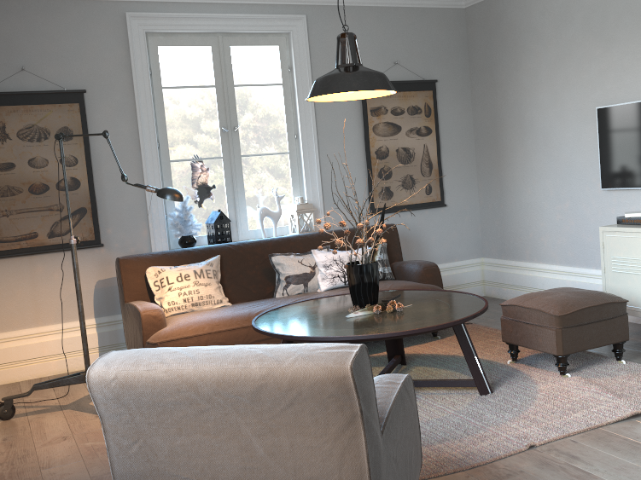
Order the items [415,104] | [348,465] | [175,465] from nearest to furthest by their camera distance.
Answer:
1. [348,465]
2. [175,465]
3. [415,104]

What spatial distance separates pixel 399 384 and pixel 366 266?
163cm

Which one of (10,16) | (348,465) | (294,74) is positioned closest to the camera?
(348,465)

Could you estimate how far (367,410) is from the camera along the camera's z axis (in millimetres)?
2025

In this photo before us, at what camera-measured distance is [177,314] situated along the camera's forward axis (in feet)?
16.5

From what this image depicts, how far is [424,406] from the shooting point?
12.8 feet

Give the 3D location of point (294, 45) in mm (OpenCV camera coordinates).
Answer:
(-206, -1582, 6164)

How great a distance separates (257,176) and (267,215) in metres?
0.38

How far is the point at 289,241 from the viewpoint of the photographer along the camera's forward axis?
560cm

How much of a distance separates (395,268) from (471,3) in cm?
263

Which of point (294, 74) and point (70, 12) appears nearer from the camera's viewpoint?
point (70, 12)

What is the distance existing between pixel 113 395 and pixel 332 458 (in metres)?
0.64

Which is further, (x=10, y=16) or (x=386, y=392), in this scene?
(x=10, y=16)

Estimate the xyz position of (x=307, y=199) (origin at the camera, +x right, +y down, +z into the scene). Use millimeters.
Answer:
(-104, -339, 6271)

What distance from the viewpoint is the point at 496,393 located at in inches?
158

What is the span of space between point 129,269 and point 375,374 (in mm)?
1808

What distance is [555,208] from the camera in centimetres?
604

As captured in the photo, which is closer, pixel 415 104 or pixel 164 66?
pixel 164 66

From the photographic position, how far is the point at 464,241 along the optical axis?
22.8 ft

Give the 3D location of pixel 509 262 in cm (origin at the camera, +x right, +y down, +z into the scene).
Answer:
(168, 20, 664)

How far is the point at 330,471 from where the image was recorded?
80.4 inches

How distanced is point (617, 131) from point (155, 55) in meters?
3.45

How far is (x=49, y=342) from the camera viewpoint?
5474mm
